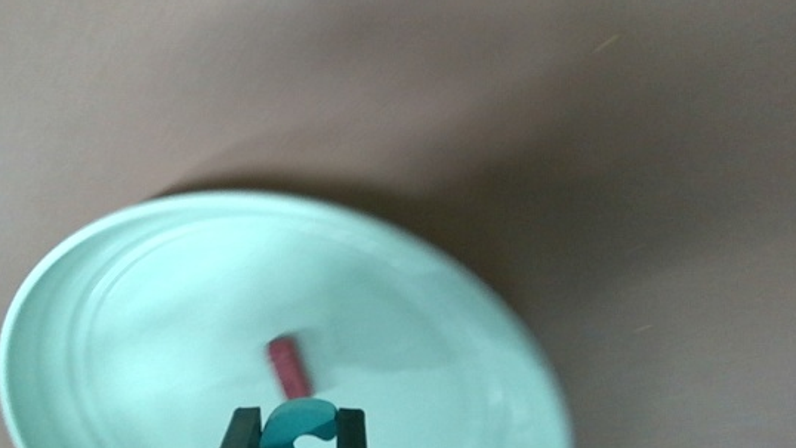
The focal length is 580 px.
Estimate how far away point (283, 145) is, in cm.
17.1
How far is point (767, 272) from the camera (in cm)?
16.7
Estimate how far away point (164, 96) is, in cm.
17.0
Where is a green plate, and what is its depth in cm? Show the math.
Pixel: (139, 328)
Edges: (0, 339), (547, 365)
Apparent size = √((547 - 0)² + (365 - 339)²) = 548 px
Physical size ≈ 17.5 cm
Distance from the camera = focal length × physical size / apparent size = 580 × 17.5 / 548 = 18.5 cm
